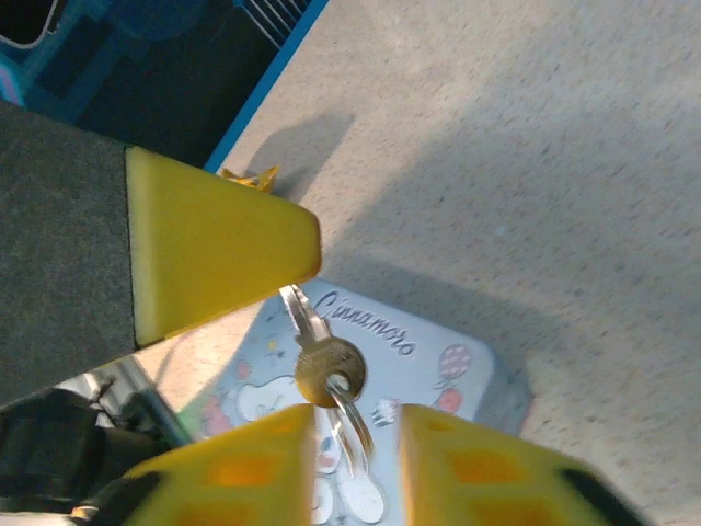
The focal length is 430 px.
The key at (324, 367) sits 96 millimeters from the camera.
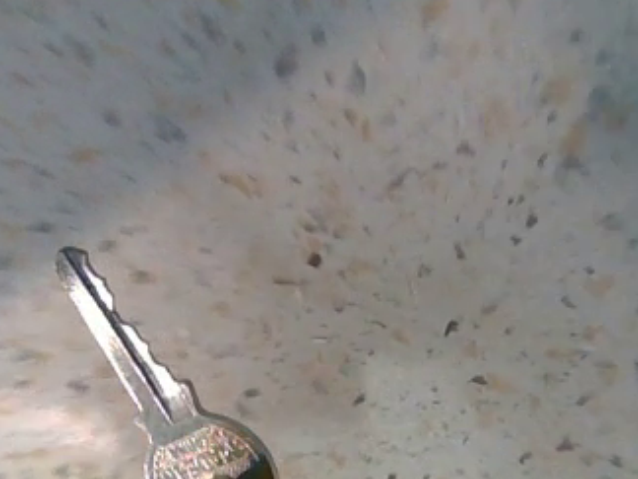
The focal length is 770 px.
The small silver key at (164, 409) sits 111 millimeters from the camera.
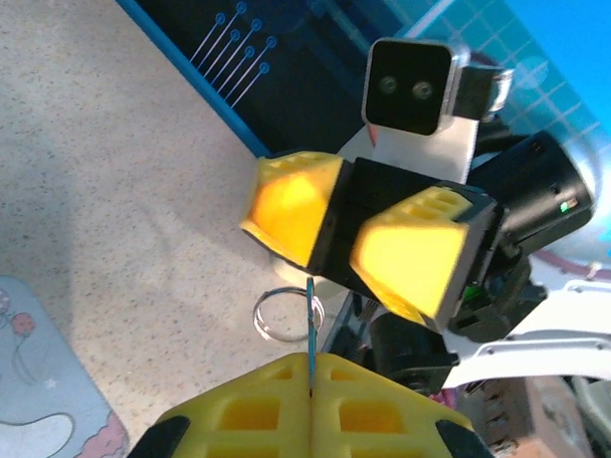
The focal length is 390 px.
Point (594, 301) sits 313 millimeters from the camera.
